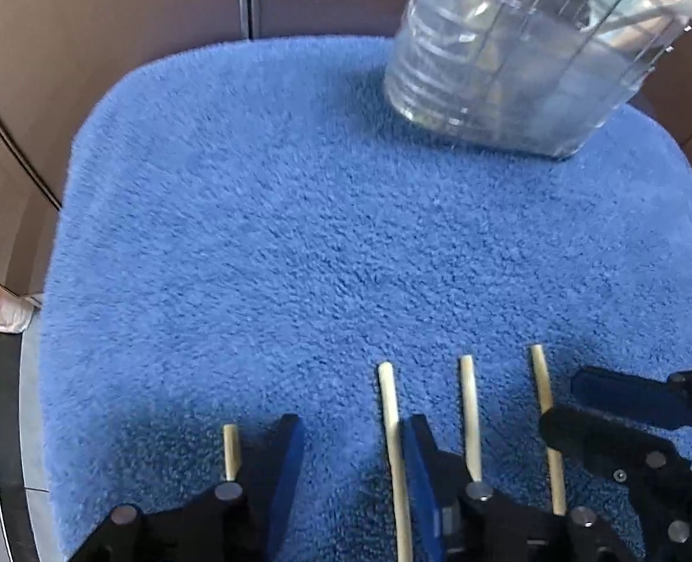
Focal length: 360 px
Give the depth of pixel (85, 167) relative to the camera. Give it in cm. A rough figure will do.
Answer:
About 16 centimeters
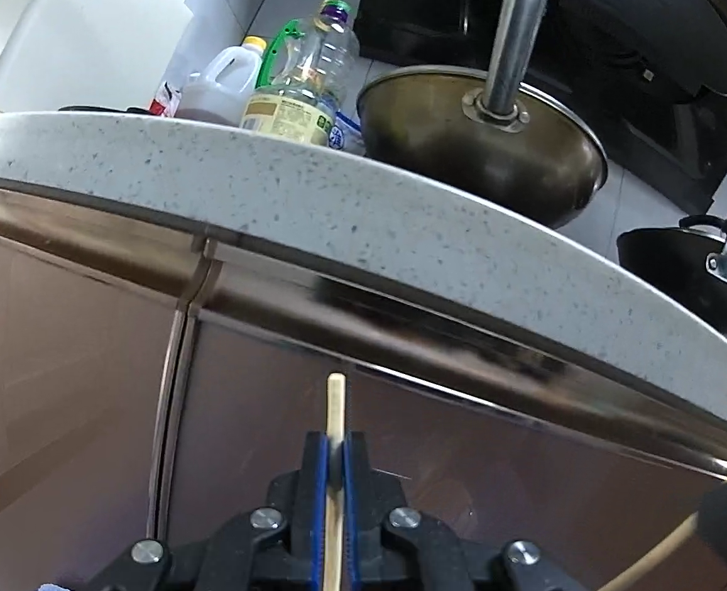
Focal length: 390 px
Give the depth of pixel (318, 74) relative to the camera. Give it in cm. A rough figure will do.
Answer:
About 40 centimeters
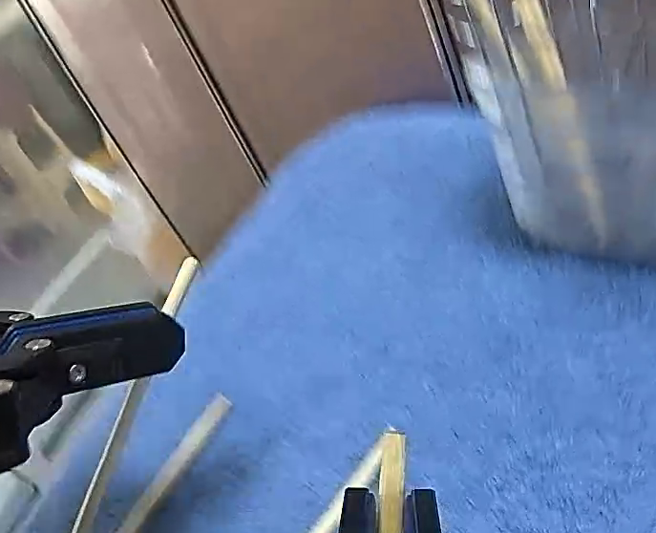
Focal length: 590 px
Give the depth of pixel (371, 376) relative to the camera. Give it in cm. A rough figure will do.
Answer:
About 26 centimeters
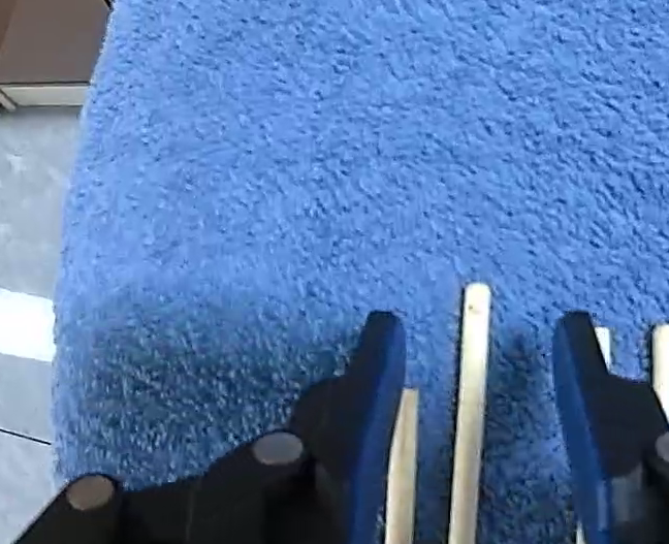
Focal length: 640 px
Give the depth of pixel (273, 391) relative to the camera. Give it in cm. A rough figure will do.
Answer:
About 15 centimeters
